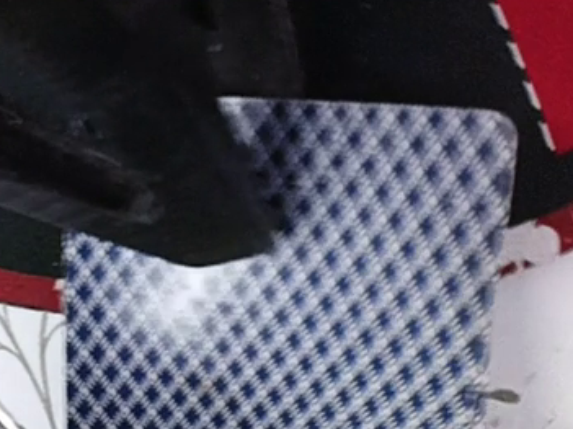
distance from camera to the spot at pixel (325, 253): 6.8 centimeters
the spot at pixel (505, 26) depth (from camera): 9.0 centimeters
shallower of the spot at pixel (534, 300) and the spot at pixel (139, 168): the spot at pixel (139, 168)
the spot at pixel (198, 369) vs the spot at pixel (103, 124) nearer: the spot at pixel (103, 124)
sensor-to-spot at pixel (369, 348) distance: 6.7 centimeters
